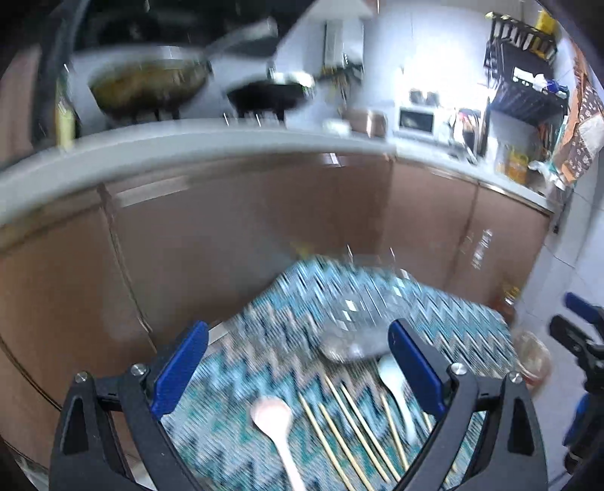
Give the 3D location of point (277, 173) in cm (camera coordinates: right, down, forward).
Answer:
(-4.1, -15.9, 43.4)

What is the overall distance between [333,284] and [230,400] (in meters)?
0.35

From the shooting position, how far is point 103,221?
0.21 m

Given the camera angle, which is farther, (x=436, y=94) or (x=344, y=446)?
(x=436, y=94)

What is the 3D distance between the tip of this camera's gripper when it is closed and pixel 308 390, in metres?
0.24

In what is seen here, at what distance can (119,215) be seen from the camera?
8.85 inches

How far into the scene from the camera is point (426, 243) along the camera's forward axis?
3.558 feet

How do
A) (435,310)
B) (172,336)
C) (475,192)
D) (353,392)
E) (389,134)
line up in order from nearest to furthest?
(353,392) < (172,336) < (435,310) < (475,192) < (389,134)

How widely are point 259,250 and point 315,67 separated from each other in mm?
1346

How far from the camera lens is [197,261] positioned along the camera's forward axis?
1.172ft

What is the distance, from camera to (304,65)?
3.426ft

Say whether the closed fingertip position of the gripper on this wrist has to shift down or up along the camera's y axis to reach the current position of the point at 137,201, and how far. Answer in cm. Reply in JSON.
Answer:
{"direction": "up", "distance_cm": 10.2}

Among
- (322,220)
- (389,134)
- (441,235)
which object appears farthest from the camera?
(389,134)

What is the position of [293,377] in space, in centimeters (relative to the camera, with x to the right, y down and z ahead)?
(-0.7, 19.0, 32.2)

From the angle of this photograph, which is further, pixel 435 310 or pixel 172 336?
pixel 435 310

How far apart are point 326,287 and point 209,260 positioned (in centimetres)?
27.6

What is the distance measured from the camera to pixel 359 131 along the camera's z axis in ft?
4.31

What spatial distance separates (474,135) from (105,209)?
69.48 inches

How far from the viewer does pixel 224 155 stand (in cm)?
32.3

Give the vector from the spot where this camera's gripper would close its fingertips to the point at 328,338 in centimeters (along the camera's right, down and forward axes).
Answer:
(4.7, 9.3, 20.7)

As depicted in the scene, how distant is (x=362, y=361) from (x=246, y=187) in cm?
36.1

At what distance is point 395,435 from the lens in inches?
9.01

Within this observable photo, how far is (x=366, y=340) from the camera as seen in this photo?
1.073 feet

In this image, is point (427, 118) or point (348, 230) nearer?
point (348, 230)

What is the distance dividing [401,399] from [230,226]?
1.317 feet

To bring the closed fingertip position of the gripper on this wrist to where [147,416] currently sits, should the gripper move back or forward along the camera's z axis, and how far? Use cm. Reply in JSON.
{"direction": "back", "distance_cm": 8.5}

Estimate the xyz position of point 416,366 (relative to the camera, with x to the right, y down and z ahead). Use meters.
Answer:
(0.050, 0.048, 0.081)
